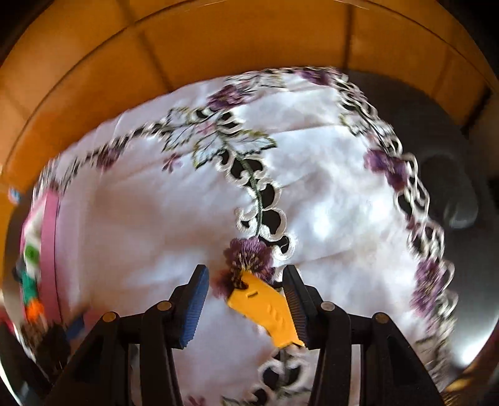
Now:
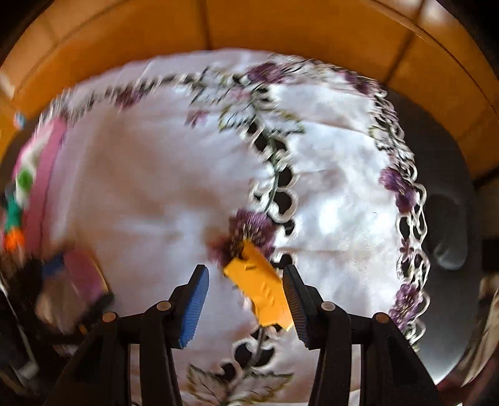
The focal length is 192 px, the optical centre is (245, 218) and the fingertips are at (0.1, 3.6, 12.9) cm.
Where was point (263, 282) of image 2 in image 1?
[268, 305]
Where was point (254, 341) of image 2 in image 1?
[277, 362]
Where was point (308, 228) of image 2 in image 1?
[304, 239]
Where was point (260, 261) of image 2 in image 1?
[261, 286]
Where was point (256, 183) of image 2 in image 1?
[241, 210]
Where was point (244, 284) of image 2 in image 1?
[250, 312]
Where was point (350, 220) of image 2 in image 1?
[345, 217]
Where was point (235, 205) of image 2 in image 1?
[226, 237]
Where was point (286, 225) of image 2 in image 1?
[280, 243]
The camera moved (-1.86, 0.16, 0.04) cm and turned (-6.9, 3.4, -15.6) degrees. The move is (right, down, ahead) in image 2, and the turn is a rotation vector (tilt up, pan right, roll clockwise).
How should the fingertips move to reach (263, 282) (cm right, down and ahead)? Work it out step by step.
Match in image 1: (268, 305)
Lens distortion: small
Corrected for the turn = (268, 305) rotated by (6.9, -3.4, 15.6) degrees = (236, 280)
Parallax in x = 236 - 263 = -27 px
Pixels from centre = 236 - 245 = -9 px
Depth = (focal length * move right - pixels from centre * move ahead) / parallax = (192 * (-1.86) - (-9) * 0.04) / (-27) = (-357.12 - (-0.36)) / (-27) = -356.76 / (-27) = 13.2 cm
Right of the camera ~ 1.3 cm
Down from the camera ~ 4.6 cm
Offset = (right, down, depth) - fingertips = (1.3, 4.6, 13.2) - (0.1, 3.6, 12.9) = (1.2, 1.0, 0.3) cm
Between the fingers? yes
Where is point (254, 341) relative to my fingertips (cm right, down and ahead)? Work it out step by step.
Match in image 1: (277, 362)
Lens distortion: too large to triangulate
Depth ~ 13.6 cm
Right of the camera ~ 0.7 cm
Down from the camera ~ 10.2 cm
Offset = (right, down, depth) - fingertips = (0.7, 10.2, 13.6) - (0.1, 3.6, 12.9) = (0.6, 6.6, 0.7) cm
Between the fingers? no
